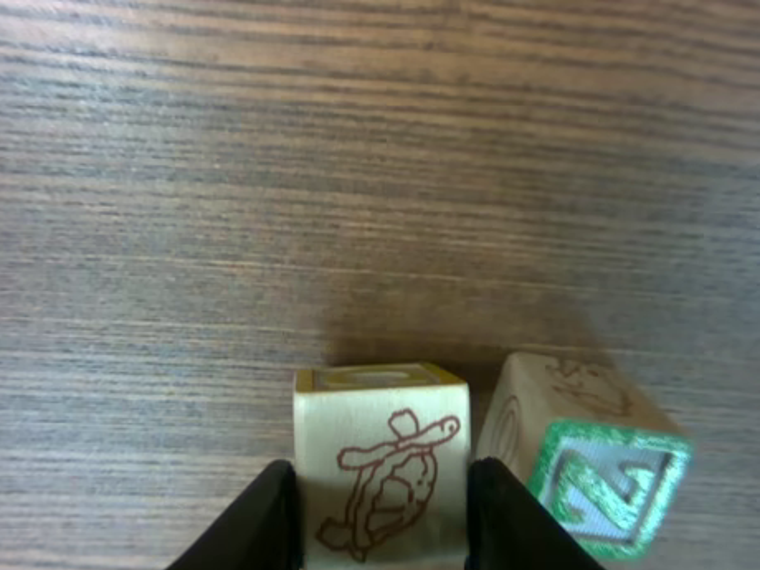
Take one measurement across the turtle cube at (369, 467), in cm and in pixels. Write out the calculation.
Actual span ≈ 2.9 cm
Opposite edges: (295, 471), (467, 464)
Span in the image = √((467 - 295)² + (471 - 464)²) = 172 px
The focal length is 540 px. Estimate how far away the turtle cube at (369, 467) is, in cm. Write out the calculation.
Depth = focal length × actual span / span in the image = 540 × 2.9 / 172 = 9.1 cm
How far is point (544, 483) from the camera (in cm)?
9.8
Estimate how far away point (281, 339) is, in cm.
12.4
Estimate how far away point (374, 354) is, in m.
0.126
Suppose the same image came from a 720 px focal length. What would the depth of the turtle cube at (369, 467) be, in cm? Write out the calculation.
Depth = focal length × actual span / span in the image = 720 × 2.9 / 172 = 12.1 cm
